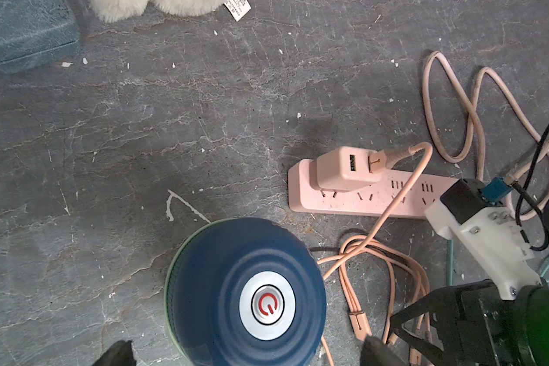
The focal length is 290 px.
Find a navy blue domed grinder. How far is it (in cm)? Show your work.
Location: (224, 270)
Endpoints: (186, 356), (307, 249)
Apparent size = sqrt((307 - 186)^2 + (356 - 249)^2) = 162 px
Physical size: about 7.8 cm
Distance = focal length * physical size / apparent size = 290 * 7.8 / 162 = 14.0 cm
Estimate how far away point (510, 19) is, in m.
0.501
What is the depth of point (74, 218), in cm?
22.0
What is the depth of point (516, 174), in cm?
40.2
